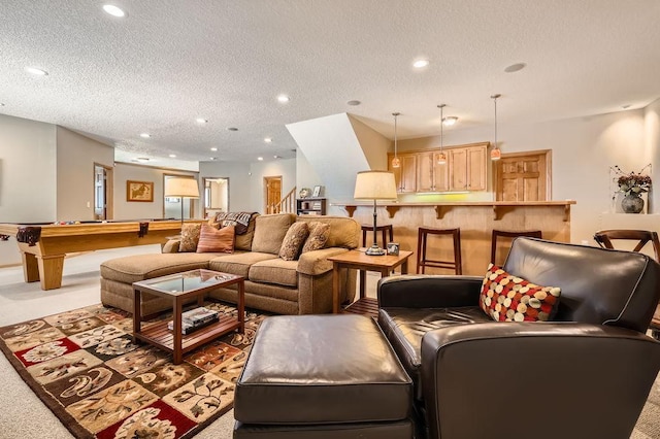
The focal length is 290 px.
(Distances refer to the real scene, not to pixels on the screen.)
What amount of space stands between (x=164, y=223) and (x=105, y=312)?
79.1 inches

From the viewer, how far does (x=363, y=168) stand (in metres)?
5.63

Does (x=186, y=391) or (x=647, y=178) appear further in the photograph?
(x=647, y=178)

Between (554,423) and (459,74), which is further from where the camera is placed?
(459,74)

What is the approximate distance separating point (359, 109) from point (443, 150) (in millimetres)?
2299

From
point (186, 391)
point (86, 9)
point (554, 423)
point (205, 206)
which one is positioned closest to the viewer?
point (554, 423)

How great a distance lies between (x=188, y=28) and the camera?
2.46m

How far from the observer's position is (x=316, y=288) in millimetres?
2439

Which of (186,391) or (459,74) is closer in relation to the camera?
(186,391)

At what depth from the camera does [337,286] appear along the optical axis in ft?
7.68

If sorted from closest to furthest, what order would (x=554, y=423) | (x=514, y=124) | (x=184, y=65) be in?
(x=554, y=423), (x=184, y=65), (x=514, y=124)

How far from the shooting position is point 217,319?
221cm

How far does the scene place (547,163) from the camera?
17.0 feet

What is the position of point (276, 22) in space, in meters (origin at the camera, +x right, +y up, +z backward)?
(-0.44, 1.63, -2.40)

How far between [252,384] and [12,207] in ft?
21.3

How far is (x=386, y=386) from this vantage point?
0.96 metres

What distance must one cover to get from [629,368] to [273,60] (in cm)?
334

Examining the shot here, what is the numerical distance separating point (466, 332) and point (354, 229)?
6.93 feet

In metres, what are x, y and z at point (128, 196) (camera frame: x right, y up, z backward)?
(-6.14, 0.71, -8.88)

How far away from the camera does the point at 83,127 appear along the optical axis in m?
5.41

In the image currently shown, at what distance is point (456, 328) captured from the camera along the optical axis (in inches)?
38.0

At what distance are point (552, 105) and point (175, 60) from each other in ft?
16.6

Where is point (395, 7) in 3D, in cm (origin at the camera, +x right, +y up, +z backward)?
(50, 162, -222)
